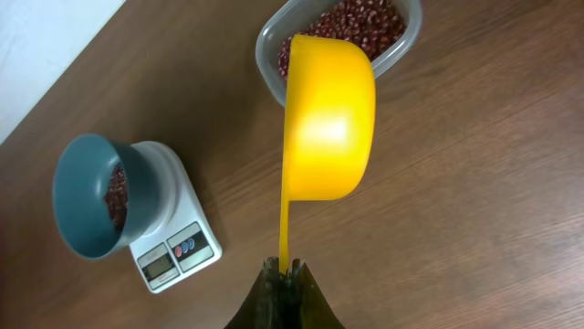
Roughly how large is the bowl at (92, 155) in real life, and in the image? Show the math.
Real span ~ 16.6 cm
Edges: (75, 138), (127, 244)
Apparent span = sqrt((127 - 75)**2 + (244 - 138)**2) = 118 px
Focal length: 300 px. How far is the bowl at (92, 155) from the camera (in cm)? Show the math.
Distance = focal length * real span / apparent span = 300 * 16.6 / 118 = 42.2 cm
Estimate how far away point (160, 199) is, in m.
0.420
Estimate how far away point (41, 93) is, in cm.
63.0
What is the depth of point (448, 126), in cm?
31.2
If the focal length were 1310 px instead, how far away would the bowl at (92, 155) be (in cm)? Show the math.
Distance = focal length * real span / apparent span = 1310 * 16.6 / 118 = 184.3 cm
